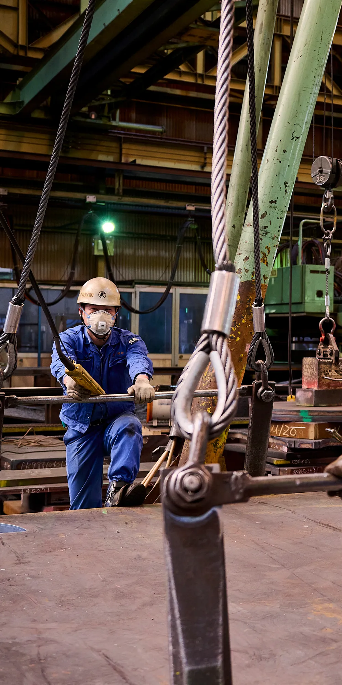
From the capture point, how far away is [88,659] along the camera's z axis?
1.35 meters

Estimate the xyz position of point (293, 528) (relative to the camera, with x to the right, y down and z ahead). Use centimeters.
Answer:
(48, 73, 239)

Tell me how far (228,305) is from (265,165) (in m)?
2.51

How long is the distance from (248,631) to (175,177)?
9859 millimetres

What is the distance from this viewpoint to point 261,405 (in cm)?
276

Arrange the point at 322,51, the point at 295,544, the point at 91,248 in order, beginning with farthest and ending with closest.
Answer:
the point at 91,248
the point at 322,51
the point at 295,544

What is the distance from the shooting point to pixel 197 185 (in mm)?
12062

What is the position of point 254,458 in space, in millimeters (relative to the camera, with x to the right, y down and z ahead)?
(385, 531, 2789)

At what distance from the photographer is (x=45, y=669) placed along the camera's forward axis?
4.24 feet

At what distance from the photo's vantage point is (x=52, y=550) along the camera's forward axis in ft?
6.88

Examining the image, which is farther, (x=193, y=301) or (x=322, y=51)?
(x=193, y=301)

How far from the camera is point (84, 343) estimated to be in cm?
378

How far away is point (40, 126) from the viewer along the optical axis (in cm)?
994

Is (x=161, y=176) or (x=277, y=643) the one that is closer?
(x=277, y=643)

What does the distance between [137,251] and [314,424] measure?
27.2ft

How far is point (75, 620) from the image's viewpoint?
1.55 metres

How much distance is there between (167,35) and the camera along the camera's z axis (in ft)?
21.4

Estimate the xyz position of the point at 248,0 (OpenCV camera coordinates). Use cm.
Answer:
(21, -92, 163)

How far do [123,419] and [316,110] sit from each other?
977cm

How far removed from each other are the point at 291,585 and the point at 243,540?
1.44 feet

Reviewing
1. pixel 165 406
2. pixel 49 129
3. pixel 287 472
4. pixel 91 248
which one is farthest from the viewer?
pixel 91 248

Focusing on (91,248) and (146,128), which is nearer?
(146,128)

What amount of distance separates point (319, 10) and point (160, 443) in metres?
3.73
